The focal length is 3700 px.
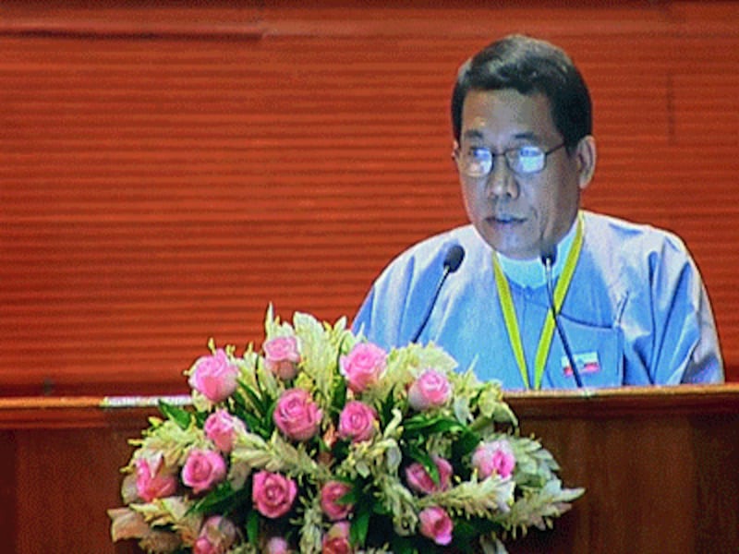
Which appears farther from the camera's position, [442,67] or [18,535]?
[442,67]

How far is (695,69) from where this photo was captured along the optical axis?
8.21 metres

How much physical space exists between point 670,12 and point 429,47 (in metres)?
0.55

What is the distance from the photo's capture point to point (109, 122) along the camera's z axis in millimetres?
8109

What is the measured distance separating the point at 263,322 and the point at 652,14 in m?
1.10

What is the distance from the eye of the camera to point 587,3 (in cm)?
814

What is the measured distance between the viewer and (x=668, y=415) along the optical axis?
19.8 feet

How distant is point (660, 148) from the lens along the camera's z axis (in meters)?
8.16

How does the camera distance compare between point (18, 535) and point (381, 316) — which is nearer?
point (18, 535)

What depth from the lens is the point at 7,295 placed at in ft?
26.6

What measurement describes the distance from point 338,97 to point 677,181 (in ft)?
2.53

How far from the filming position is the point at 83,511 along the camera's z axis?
5969 millimetres

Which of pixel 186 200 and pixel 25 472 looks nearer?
pixel 25 472

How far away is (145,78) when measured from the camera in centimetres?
811

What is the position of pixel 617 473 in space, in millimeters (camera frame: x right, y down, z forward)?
(402, 318, 6000)

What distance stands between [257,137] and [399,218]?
0.36 meters

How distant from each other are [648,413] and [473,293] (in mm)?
1417

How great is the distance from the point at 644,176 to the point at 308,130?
74 cm

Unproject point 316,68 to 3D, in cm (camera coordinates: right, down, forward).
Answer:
(-12, -46, 812)

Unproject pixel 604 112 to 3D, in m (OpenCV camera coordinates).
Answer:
(0.51, -0.36, 8.06)

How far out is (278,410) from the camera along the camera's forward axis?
5.52 metres
